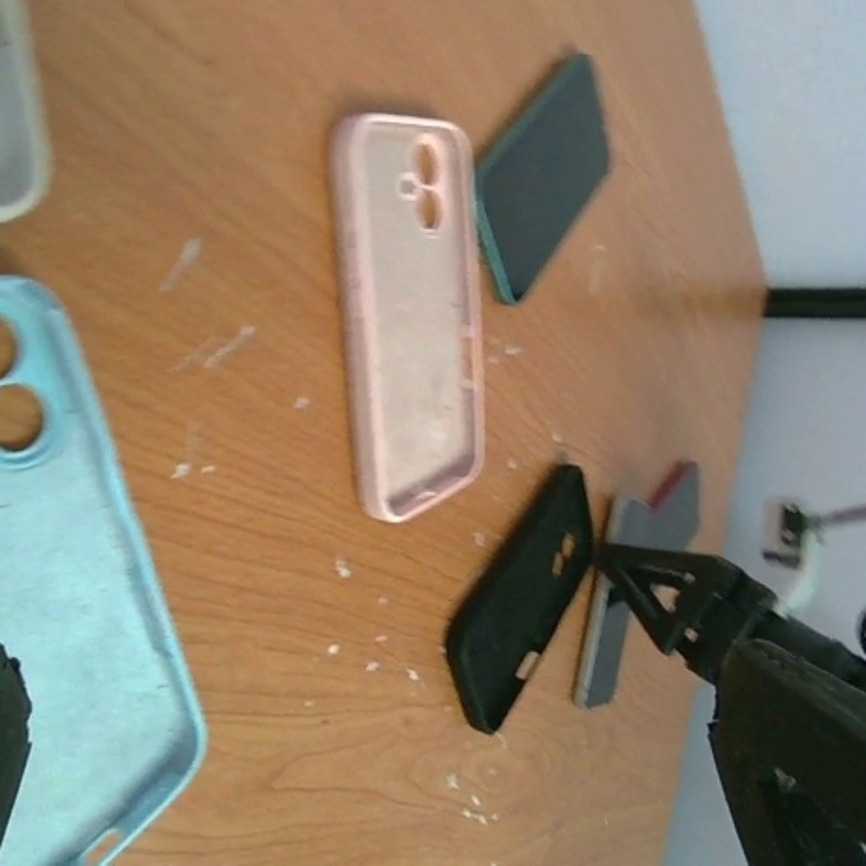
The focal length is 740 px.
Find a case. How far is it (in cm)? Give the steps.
Location: (404, 170)
Edges: (399, 117), (420, 511)
Span in the image = √((420 - 399)² + (511 - 117)²) = 395 px
True span ≈ 15.2 cm
Depth = focal length · true span / span in the image = 740 · 15.2 / 395 = 28.5 cm
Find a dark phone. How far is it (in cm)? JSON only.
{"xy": [545, 166], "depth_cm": 36.4}
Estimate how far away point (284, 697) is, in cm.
26.2
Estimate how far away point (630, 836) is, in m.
0.630
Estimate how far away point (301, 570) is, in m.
0.262
